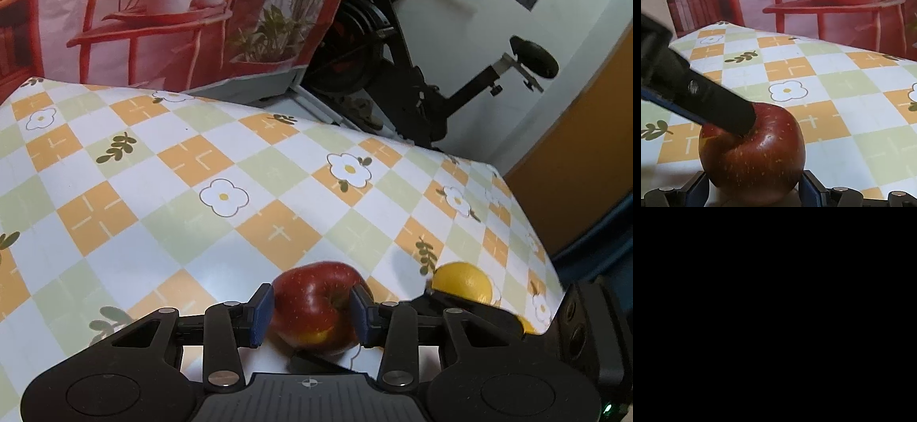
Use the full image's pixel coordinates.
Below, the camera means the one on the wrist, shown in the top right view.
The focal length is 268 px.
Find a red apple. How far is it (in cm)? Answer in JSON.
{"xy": [752, 154], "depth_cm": 12.0}
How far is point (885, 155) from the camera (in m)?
0.18
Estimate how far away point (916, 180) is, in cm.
15.4
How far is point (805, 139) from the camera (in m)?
0.21
